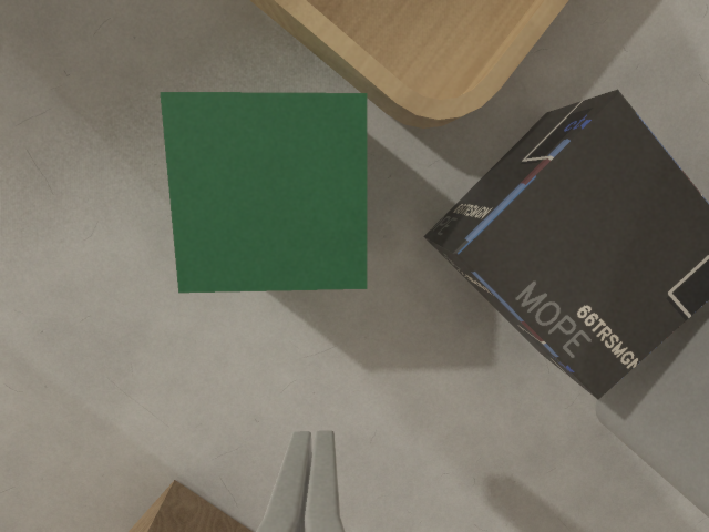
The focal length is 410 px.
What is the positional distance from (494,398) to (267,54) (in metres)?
0.174

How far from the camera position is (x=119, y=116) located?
157mm

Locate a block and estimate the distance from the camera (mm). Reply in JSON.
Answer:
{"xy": [267, 190], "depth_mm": 113}

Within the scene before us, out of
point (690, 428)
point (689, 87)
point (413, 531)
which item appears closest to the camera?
point (690, 428)

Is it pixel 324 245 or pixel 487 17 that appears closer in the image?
pixel 324 245

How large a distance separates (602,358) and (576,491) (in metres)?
0.103

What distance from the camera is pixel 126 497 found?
0.617ft

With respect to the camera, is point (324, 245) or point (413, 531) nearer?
point (324, 245)

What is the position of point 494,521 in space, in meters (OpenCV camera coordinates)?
(0.069, 0.126, 0.203)

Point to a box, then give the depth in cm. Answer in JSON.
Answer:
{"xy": [585, 239], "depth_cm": 13.2}

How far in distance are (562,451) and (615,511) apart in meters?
0.047

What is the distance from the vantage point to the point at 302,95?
0.357 ft

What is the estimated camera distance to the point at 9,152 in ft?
0.514

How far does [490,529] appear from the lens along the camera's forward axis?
0.204 meters

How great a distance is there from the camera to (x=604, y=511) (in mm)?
206

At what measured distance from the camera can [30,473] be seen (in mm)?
183

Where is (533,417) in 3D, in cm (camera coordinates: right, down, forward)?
(8.4, 7.1, 19.3)

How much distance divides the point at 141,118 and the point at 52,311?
3.44 inches

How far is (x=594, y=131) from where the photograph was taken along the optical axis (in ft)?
0.413
